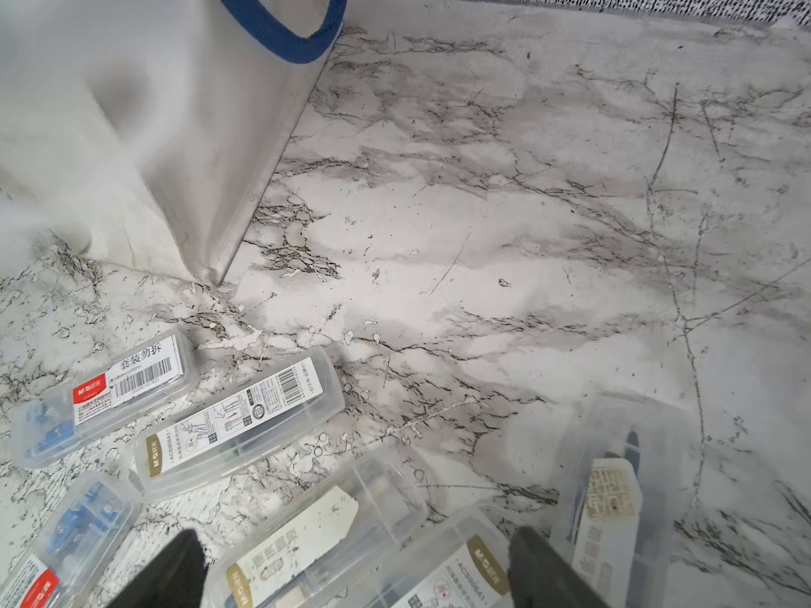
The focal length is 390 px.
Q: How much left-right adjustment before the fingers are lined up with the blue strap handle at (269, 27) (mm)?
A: 53 mm left
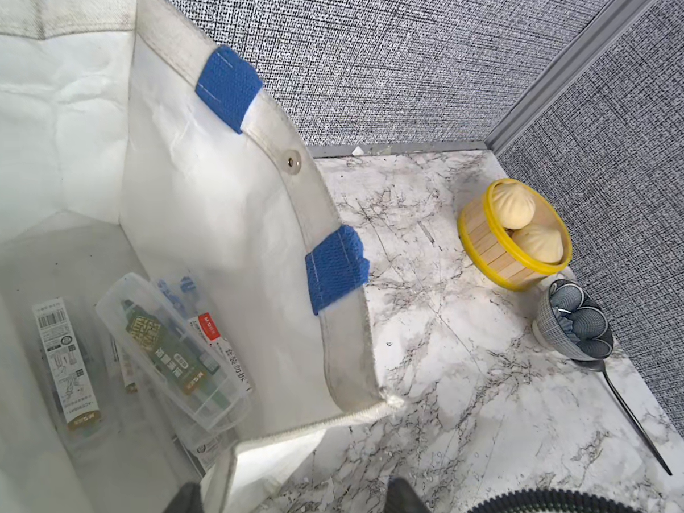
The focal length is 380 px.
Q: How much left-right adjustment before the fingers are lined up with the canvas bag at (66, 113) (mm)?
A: 155 mm left
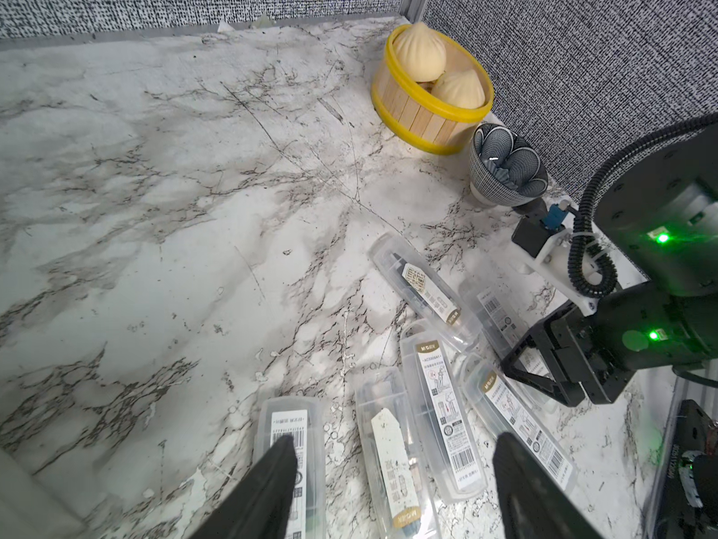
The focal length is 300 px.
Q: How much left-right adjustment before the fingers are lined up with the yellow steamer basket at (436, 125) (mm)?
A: 61 mm right
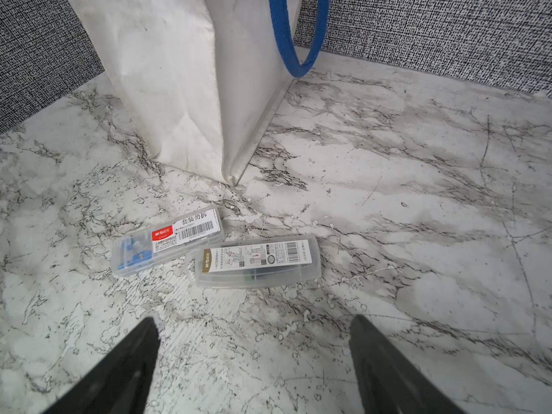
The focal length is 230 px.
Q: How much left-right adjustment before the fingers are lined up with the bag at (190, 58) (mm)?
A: 61 mm left
